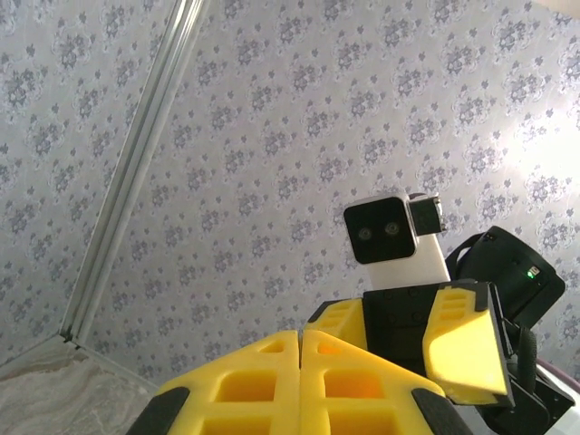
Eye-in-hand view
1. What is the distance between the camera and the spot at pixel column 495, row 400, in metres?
0.145 m
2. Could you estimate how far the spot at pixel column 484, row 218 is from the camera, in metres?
0.633 m
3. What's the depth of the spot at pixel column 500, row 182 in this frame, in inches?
24.4 in
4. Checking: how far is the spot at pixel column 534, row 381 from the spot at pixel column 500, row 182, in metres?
0.439 m
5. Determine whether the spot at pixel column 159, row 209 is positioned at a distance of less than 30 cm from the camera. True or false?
False
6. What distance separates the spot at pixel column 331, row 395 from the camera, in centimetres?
7.1 cm
